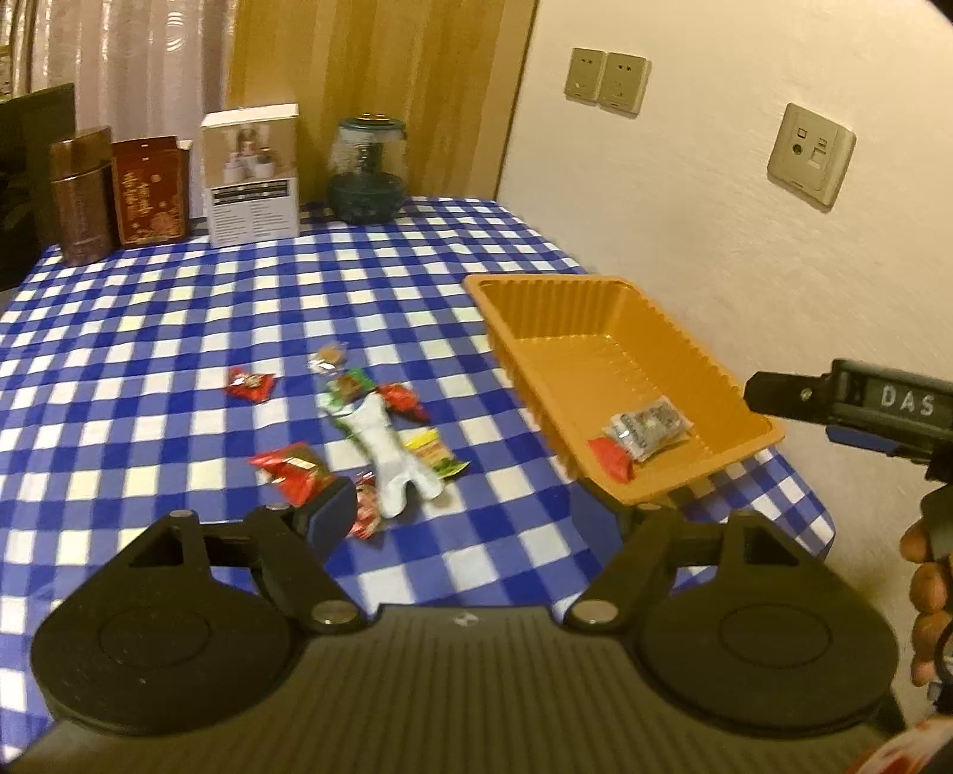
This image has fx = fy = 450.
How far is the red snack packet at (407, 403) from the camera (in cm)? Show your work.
Actual span ≈ 4.8 cm
Edges: (377, 388), (428, 413)
Apparent span = √((428 - 377)² + (413 - 388)²) = 57 px
Distance from the camera = focal length × actual span / apparent span = 450 × 4.8 / 57 = 37.9 cm
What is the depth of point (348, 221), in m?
0.654
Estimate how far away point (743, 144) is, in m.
0.370
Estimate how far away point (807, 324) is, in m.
0.351
